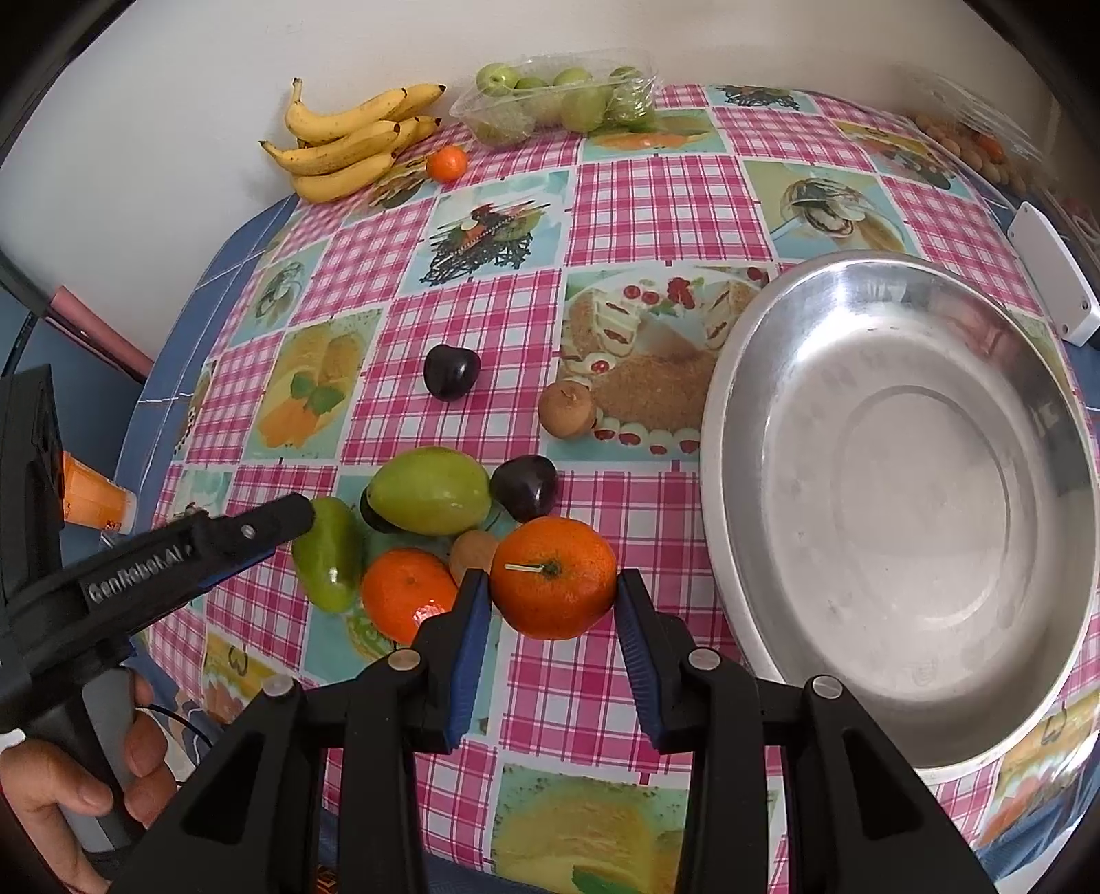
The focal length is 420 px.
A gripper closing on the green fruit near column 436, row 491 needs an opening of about 0.03 metres.
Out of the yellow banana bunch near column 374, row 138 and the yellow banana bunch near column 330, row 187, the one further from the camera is the yellow banana bunch near column 330, row 187.
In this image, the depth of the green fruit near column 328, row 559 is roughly 0.17 metres.
